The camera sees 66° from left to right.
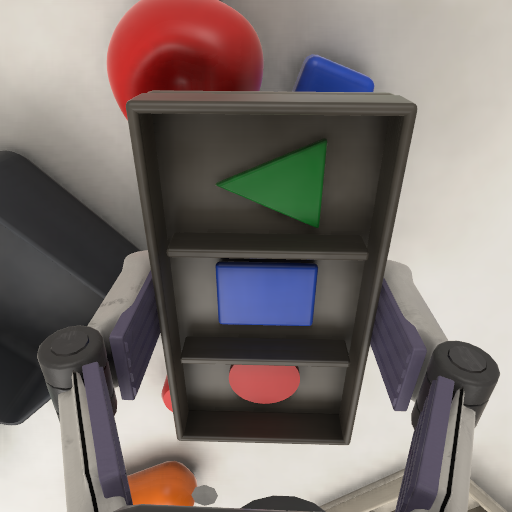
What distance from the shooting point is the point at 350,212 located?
0.122m

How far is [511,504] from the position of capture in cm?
31.1

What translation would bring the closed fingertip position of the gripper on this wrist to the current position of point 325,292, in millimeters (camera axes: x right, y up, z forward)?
(21, 2, 2)

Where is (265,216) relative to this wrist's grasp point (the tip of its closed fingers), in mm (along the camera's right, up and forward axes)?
(0, 27, -12)

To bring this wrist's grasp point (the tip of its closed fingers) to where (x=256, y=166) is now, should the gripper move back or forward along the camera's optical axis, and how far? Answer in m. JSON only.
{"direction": "back", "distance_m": 0.022}

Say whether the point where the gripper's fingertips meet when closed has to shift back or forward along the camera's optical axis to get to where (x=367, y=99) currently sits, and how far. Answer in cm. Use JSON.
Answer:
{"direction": "back", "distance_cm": 3.8}

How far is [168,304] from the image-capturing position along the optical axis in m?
0.130

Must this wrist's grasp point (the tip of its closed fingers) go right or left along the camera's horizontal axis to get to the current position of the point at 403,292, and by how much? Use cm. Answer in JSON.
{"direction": "right", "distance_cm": 4.1}

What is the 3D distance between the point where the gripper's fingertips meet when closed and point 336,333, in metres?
0.032

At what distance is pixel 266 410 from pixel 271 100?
0.128 m

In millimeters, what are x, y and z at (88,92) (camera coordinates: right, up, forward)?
(-69, 68, 164)

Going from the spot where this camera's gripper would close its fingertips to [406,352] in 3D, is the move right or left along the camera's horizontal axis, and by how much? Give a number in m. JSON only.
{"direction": "right", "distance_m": 0.035}

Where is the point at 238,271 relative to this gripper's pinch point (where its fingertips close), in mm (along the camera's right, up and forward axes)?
(-9, 10, -5)

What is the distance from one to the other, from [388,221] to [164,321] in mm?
75

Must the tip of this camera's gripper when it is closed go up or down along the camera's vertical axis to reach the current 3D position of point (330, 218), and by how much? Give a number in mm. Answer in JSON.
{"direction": "up", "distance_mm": 26}

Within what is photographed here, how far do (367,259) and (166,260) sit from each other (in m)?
0.062

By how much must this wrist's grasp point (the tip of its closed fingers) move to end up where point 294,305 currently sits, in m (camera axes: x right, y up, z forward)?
(0.010, -0.002, 0.001)

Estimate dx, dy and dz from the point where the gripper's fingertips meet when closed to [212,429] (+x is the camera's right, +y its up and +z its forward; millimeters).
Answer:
(-21, -56, 26)

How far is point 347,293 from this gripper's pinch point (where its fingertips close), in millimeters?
28

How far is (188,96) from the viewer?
0.100 metres
